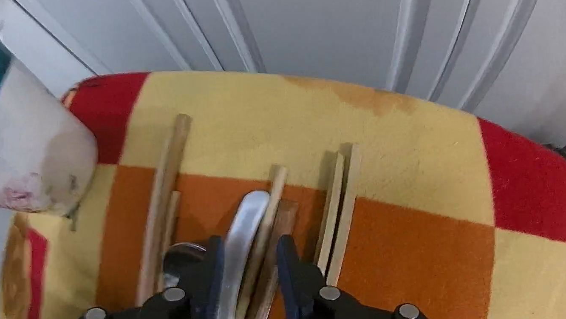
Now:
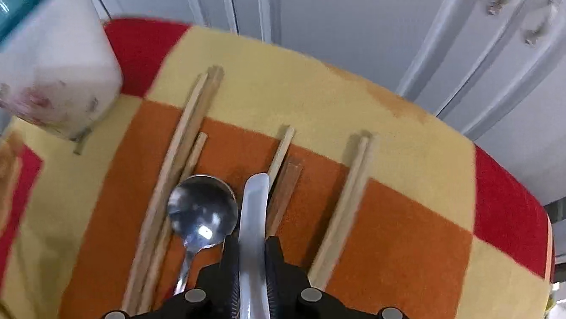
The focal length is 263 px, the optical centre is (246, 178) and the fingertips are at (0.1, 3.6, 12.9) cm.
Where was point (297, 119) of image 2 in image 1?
[268, 150]
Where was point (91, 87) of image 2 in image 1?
[64, 167]
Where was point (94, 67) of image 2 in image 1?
[61, 149]
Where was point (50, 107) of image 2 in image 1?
[33, 198]
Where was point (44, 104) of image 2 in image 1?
[26, 196]
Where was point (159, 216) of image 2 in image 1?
[153, 282]
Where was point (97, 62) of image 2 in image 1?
[63, 143]
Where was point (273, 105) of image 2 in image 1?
[243, 141]
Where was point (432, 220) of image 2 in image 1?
[442, 223]
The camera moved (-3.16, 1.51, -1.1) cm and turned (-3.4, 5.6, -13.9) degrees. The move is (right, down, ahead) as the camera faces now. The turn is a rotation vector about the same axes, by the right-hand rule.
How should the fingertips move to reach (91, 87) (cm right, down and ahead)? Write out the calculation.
Match in image 1: (64, 167)
Lens distortion: too large to triangulate
Estimated depth ≈ 16.2 cm
Right of the camera ≈ -11.5 cm
Down from the camera ≈ -6.8 cm
Offset = (right, down, depth) - fingertips = (-11.5, -6.8, 16.2) - (0.1, 3.6, 12.9) = (-11.6, -10.4, 3.3) cm
Would the fingertips close on that exact spot? no
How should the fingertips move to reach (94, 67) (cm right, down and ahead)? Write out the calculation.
Match in image 1: (61, 149)
Lens distortion: too large to triangulate
Estimated depth ≈ 15.5 cm
Right of the camera ≈ -11.0 cm
Down from the camera ≈ -8.1 cm
Offset = (right, down, depth) - fingertips = (-11.0, -8.1, 15.5) - (0.1, 3.6, 12.9) = (-11.1, -11.7, 2.6) cm
Would the fingertips close on that exact spot? no
